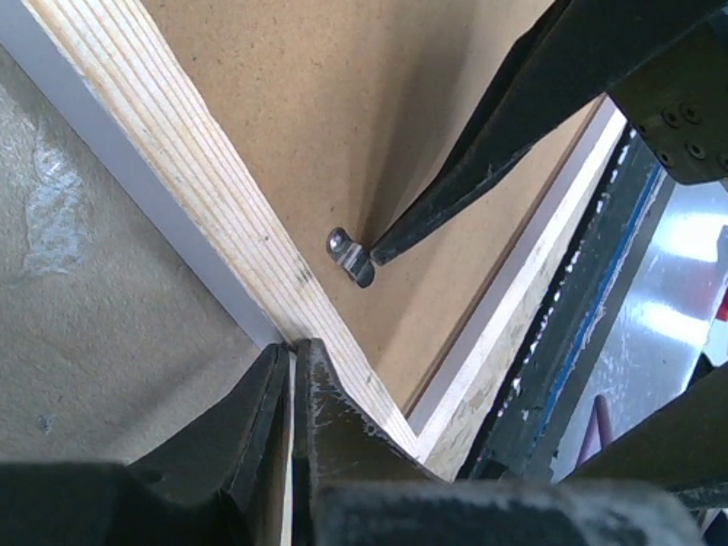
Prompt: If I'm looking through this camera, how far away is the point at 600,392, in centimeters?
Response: Seen from the camera, the point at 600,392 lies at a depth of 46.3 cm.

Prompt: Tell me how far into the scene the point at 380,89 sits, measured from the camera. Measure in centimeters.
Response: The distance from the camera to the point at 380,89 is 15.7 cm.

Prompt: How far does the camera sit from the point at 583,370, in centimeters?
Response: Seen from the camera, the point at 583,370 lies at a depth of 40.7 cm.

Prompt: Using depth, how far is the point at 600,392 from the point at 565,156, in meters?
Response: The point at 600,392 and the point at 565,156 sit about 0.253 m from each other.

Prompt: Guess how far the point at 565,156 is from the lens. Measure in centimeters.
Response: Relative to the camera, the point at 565,156 sits at a depth of 26.6 cm.

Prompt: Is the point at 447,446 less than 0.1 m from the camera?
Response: no

